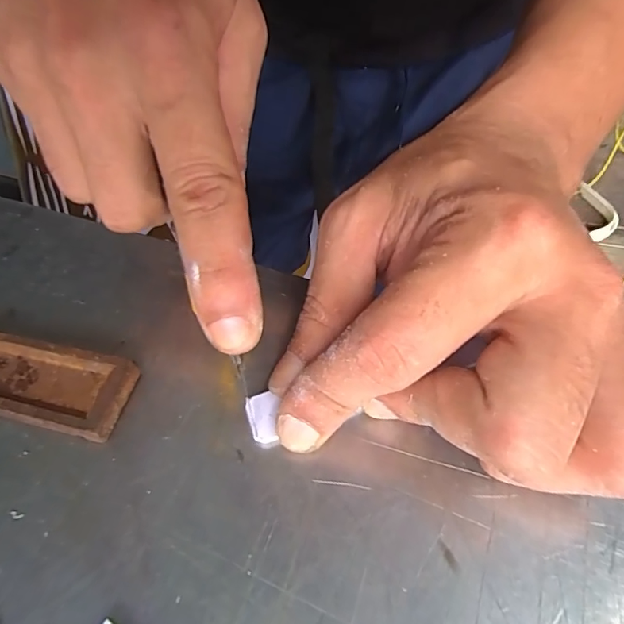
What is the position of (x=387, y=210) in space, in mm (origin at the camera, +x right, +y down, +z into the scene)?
(23, -32, 141)

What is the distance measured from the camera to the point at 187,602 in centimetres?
11.8

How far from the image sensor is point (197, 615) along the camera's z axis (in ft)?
0.381

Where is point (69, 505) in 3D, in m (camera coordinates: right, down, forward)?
(-0.071, 0.056, 0.130)

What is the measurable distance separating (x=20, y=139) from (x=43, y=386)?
1156 mm

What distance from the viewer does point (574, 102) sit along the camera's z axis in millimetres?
172

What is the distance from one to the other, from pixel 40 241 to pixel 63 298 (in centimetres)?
4.4

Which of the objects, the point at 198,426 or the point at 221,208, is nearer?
the point at 221,208

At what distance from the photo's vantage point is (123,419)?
0.479 ft

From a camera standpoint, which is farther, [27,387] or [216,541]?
[27,387]

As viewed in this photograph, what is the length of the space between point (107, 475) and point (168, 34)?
0.416 feet

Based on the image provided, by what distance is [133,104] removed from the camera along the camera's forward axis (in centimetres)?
11.8

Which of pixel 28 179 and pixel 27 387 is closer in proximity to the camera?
pixel 27 387

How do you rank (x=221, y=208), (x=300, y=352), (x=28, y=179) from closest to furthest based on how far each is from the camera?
(x=221, y=208), (x=300, y=352), (x=28, y=179)

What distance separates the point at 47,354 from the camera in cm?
15.2

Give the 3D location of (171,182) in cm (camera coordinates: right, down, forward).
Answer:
(-3.8, -3.5, 11.6)

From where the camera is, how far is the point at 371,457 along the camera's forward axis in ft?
0.458

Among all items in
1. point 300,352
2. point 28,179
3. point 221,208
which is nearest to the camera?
point 221,208

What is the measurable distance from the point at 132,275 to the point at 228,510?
0.336ft

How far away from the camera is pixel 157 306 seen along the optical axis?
176 millimetres

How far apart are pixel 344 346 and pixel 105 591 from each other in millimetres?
88

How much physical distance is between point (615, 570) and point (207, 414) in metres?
0.113

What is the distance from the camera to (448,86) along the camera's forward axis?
1.393ft
